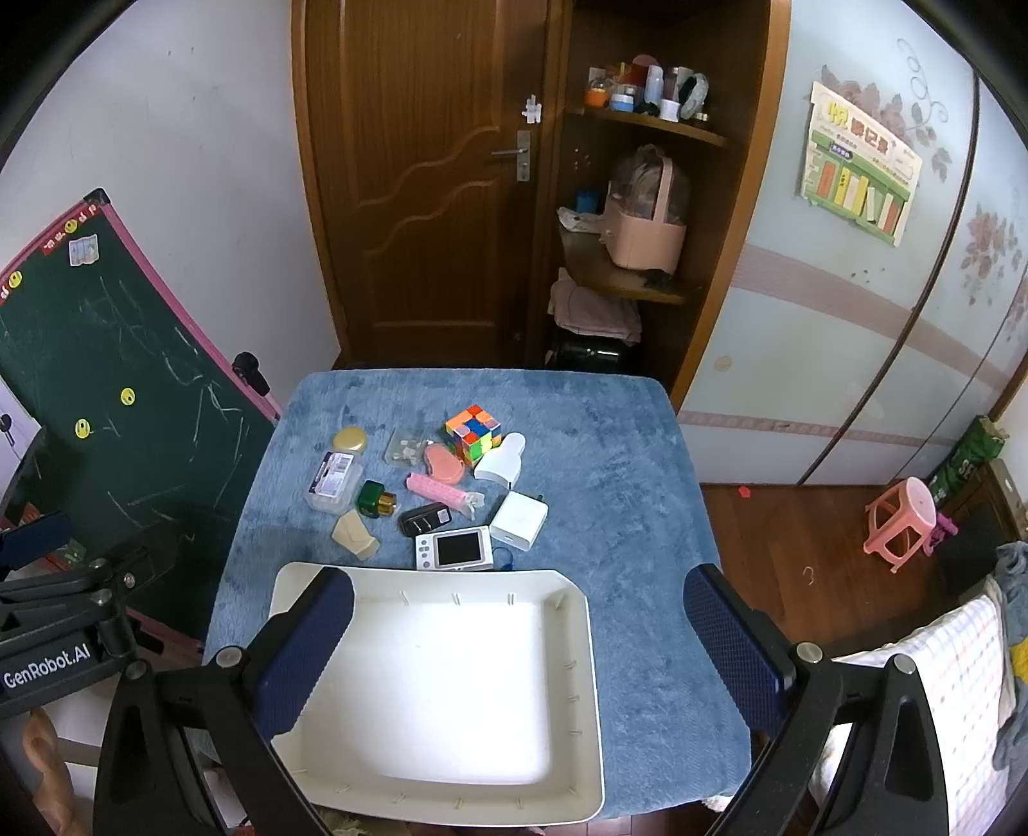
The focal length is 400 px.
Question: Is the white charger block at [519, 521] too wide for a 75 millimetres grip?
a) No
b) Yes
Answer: a) No

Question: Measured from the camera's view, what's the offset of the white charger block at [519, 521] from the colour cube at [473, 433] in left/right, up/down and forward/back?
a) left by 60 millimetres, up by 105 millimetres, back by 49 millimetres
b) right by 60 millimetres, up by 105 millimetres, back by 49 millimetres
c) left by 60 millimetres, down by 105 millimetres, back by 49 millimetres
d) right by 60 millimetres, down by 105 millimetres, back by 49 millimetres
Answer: d) right by 60 millimetres, down by 105 millimetres, back by 49 millimetres

